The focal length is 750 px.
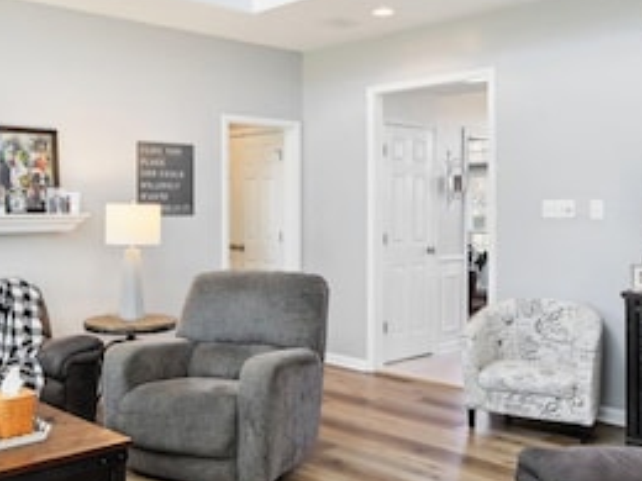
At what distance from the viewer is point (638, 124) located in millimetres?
4699

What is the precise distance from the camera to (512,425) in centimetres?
474

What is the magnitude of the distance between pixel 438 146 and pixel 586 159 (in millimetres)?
1912

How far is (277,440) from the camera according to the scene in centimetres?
349

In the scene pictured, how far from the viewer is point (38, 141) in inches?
186

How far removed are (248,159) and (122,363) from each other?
136 inches

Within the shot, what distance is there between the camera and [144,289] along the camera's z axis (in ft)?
17.3

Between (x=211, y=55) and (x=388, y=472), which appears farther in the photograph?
(x=211, y=55)

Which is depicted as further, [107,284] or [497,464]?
[107,284]

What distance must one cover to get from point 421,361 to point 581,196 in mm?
2163

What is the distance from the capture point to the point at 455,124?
22.9 ft

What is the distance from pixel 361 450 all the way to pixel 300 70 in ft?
11.5

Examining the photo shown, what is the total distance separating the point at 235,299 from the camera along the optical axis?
4205mm

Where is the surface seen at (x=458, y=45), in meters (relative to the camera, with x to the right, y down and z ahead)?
(0.97, -1.42, 5.49)

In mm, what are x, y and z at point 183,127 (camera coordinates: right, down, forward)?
(-1059, -869, 5582)

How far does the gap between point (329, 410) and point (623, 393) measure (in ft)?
5.91

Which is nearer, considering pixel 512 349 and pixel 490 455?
pixel 490 455

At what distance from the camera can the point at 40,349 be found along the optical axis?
3801mm

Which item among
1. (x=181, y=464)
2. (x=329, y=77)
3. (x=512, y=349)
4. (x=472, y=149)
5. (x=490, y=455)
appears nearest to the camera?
(x=181, y=464)

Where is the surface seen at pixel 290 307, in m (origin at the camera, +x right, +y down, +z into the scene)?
(-0.18, 0.36, 4.08)

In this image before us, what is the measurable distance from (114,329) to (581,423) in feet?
9.05

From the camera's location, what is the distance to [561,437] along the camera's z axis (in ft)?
14.9

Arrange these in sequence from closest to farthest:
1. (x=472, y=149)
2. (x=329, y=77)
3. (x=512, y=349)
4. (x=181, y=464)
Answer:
1. (x=181, y=464)
2. (x=512, y=349)
3. (x=329, y=77)
4. (x=472, y=149)
